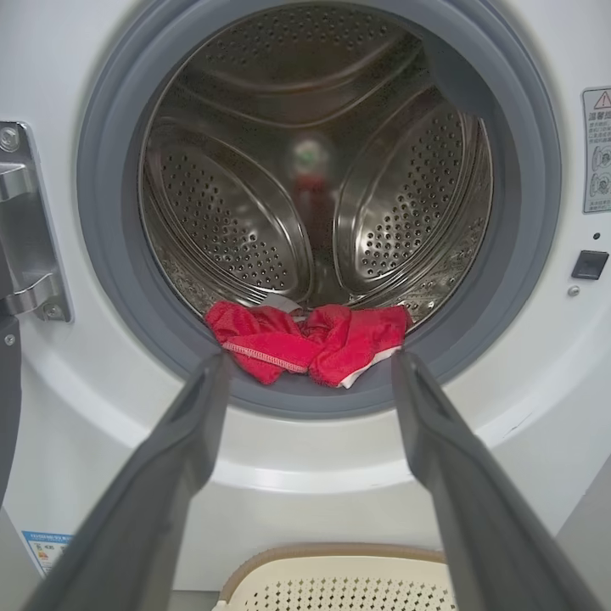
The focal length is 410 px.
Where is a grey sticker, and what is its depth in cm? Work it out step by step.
Pixel: (602, 100)
Edge pixels: (603, 87), (604, 211)
Apparent size = sqrt((604 - 603)^2 + (211 - 87)^2) = 124 px
True size: about 8.1 cm
Distance from the camera = focal length * true size / apparent size = 410 * 8.1 / 124 = 26.8 cm
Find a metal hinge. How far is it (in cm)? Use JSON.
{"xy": [6, 192], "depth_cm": 24.7}
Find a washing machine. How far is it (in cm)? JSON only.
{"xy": [111, 162], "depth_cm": 26.3}
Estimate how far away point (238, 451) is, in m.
0.40
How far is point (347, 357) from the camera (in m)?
0.38
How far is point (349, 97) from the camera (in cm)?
53.4
